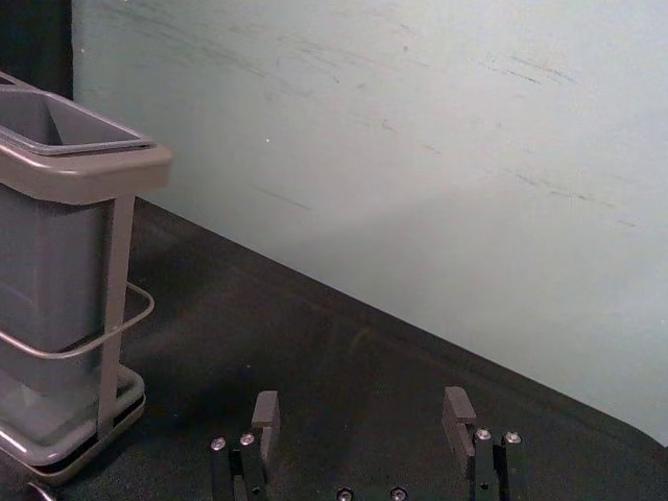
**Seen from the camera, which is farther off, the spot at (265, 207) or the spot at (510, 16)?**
Probably the spot at (265, 207).

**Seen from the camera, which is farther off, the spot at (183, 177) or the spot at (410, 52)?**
Probably the spot at (183, 177).

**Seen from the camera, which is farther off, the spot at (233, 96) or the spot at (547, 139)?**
Probably the spot at (233, 96).

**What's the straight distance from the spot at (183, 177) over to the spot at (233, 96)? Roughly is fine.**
My estimate is 199 millimetres.

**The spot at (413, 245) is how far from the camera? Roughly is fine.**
The spot at (413, 245) sits about 716 millimetres away.

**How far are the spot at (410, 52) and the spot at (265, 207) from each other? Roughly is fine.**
About 365 millimetres, straight-line.

